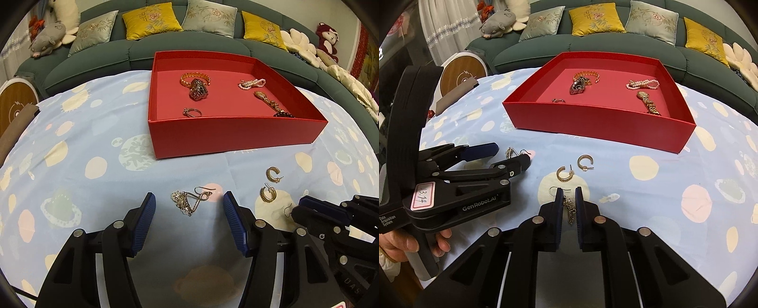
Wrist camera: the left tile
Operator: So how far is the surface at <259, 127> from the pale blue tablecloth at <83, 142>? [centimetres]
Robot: approximately 21.2 cm
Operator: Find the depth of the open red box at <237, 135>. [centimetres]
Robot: approximately 13.5 cm
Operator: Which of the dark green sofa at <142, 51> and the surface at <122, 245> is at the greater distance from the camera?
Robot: the dark green sofa at <142, 51>
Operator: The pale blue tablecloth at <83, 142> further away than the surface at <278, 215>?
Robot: yes
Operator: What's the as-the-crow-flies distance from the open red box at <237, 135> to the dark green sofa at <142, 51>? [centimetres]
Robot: approximately 78.7 cm
